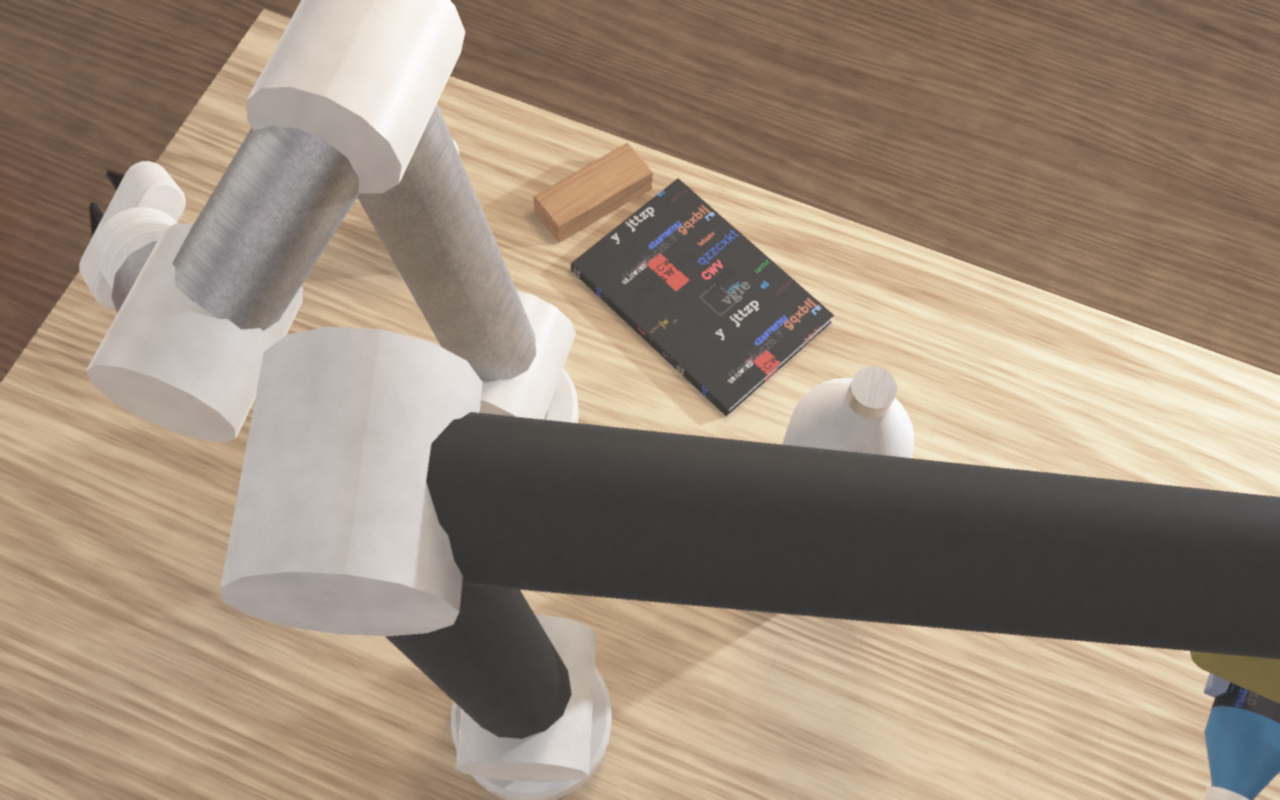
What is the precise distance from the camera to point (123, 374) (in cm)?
72.5

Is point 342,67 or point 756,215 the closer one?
point 342,67

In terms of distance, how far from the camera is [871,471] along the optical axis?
54.1 centimetres

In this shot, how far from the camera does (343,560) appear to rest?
0.478 meters

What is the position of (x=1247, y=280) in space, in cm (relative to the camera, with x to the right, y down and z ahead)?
(99.7, -19.6, 207.5)

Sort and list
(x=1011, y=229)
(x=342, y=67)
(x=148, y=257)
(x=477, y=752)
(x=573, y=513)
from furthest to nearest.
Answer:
(x=1011, y=229)
(x=477, y=752)
(x=148, y=257)
(x=342, y=67)
(x=573, y=513)

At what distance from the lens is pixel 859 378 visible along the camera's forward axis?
81.7 cm

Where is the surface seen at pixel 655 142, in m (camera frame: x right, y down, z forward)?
(0.026, -0.438, 2.151)

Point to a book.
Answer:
(702, 295)

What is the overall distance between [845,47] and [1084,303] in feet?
2.044

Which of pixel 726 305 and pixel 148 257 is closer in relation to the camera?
pixel 148 257

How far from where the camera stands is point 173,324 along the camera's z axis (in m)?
0.726

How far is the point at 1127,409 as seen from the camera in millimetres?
1160

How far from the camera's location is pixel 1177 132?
2196 millimetres

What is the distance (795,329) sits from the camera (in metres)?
1.167

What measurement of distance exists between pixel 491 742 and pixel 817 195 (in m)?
1.421

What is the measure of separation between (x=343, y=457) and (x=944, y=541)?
0.248 meters

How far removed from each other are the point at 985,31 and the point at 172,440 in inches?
67.06
